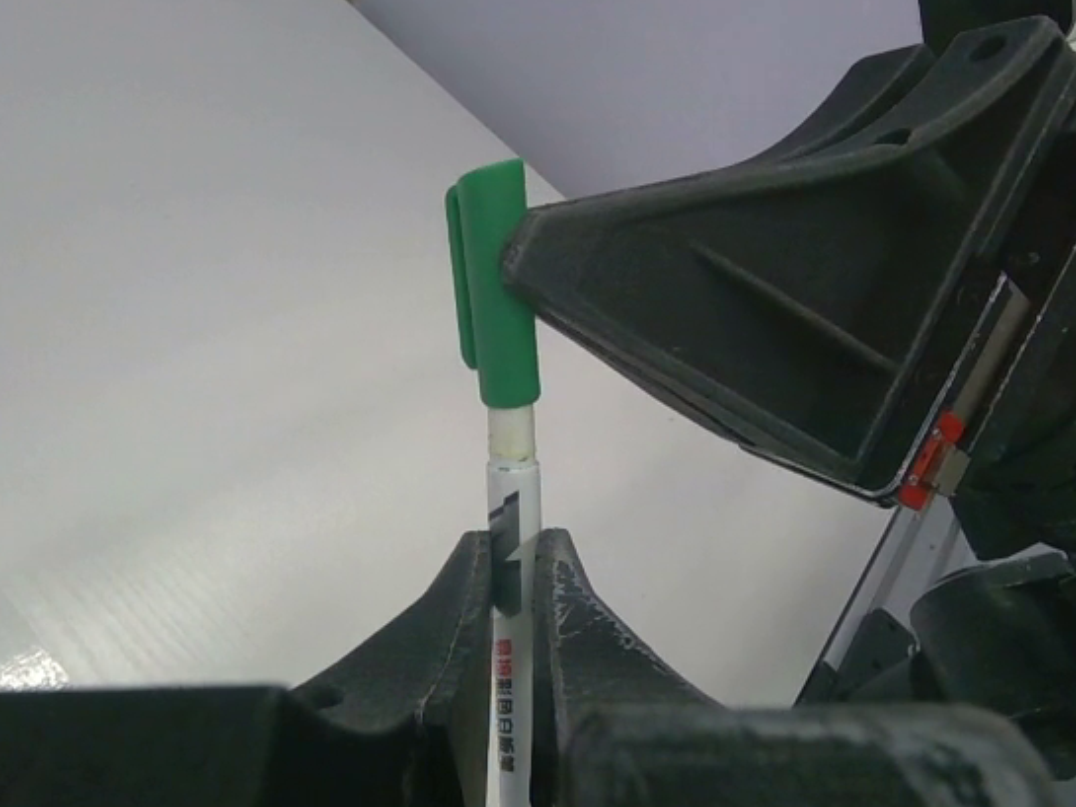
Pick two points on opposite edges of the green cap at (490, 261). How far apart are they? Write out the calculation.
Real size ~ 4.0 cm
Edge pixels: (483, 168), (501, 406)
Size in the image = sqrt((501 - 483)**2 + (406 - 168)**2) = 239 px
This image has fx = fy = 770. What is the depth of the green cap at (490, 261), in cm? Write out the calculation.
Depth = focal length * real size / size in the image = 770 * 4.0 / 239 = 12.9 cm
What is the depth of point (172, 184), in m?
0.47
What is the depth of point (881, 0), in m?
0.54
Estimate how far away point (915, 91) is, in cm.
16.1
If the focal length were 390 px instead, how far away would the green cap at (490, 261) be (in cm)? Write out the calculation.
Depth = focal length * real size / size in the image = 390 * 4.0 / 239 = 6.5 cm
